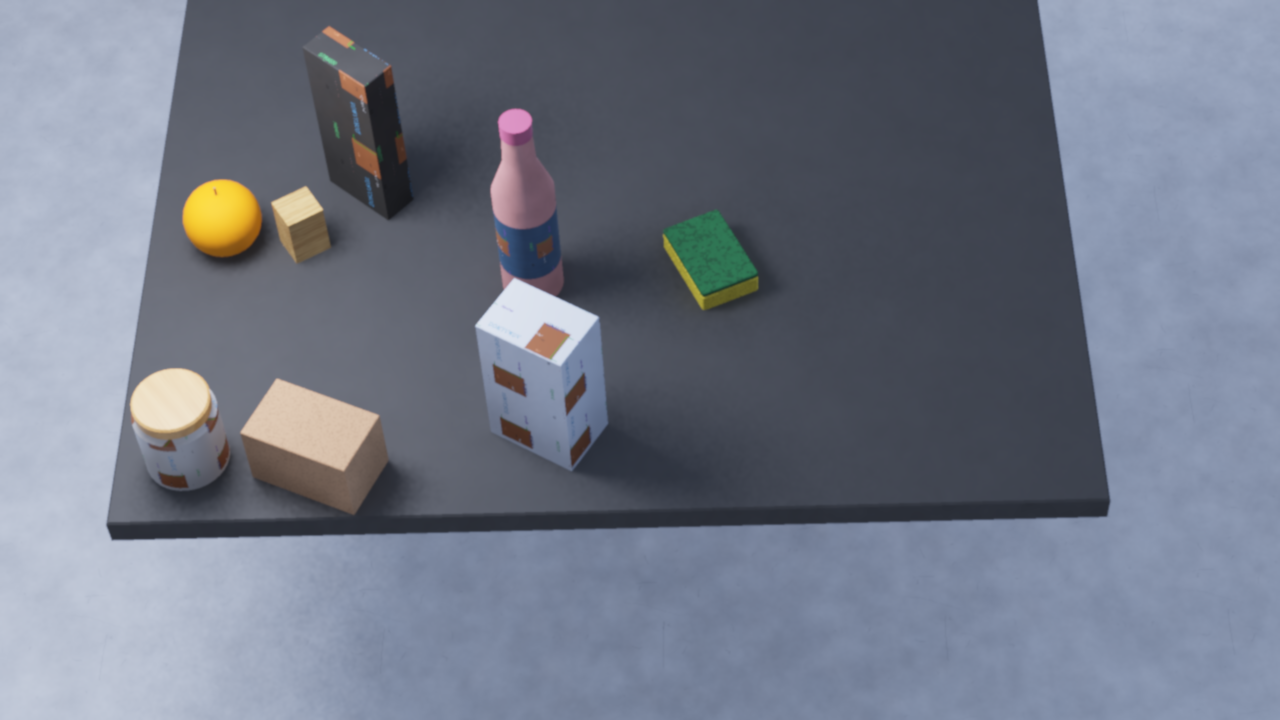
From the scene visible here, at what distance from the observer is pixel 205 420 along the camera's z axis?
222.7 centimetres

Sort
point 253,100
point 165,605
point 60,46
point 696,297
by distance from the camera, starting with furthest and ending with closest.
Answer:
1. point 60,46
2. point 165,605
3. point 253,100
4. point 696,297

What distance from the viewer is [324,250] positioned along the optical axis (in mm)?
2455

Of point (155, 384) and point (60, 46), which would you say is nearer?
point (155, 384)

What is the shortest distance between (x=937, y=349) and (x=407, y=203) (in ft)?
1.83

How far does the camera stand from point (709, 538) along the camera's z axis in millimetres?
3016

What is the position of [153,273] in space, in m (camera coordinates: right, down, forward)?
(-0.485, -0.086, 2.445)

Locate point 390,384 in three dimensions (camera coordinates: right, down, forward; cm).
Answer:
(-23.9, 2.3, 235.0)

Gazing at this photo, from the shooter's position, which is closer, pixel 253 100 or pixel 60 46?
pixel 253 100

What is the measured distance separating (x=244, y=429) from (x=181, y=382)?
2.85 inches

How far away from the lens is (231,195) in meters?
2.41

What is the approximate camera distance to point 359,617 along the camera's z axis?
2.96 meters

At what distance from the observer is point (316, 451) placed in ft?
7.27

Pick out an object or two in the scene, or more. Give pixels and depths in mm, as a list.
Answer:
- block (301, 225): 2410 mm
- box (543, 373): 2177 mm

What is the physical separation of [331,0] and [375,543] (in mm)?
714

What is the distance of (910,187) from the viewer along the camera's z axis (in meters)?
2.48

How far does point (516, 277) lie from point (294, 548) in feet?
2.59

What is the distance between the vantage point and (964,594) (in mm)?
2953
